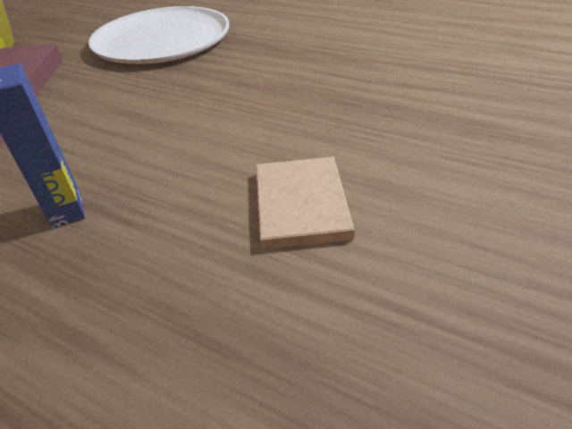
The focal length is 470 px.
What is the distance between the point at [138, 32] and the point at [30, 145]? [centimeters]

approximately 29.5 centimetres

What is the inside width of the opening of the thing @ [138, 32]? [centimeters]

approximately 13.1 centimetres

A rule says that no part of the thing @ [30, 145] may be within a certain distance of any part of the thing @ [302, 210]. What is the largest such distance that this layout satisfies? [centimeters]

approximately 10.0 centimetres

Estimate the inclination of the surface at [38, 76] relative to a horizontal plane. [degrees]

approximately 90°

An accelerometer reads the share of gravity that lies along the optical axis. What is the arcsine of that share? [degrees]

approximately 42°

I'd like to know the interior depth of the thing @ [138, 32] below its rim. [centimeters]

approximately 0.9 centimetres

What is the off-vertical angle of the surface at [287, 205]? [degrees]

approximately 90°

